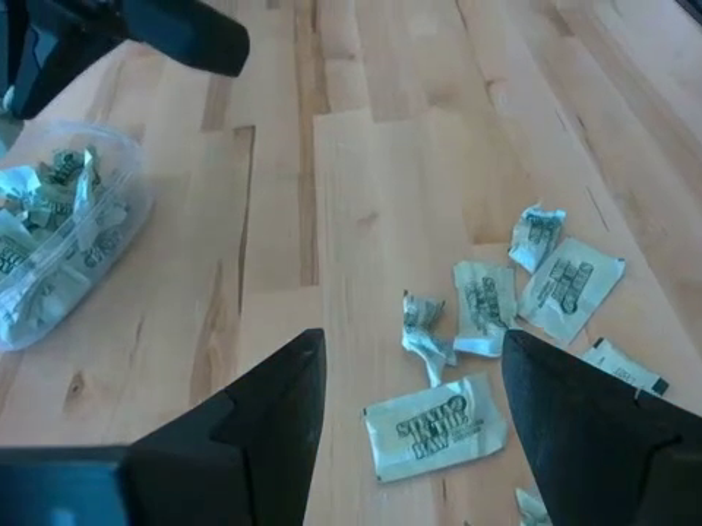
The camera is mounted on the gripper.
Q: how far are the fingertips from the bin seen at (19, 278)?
219 mm
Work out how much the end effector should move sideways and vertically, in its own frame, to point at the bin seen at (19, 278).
183 mm left, 28 mm down
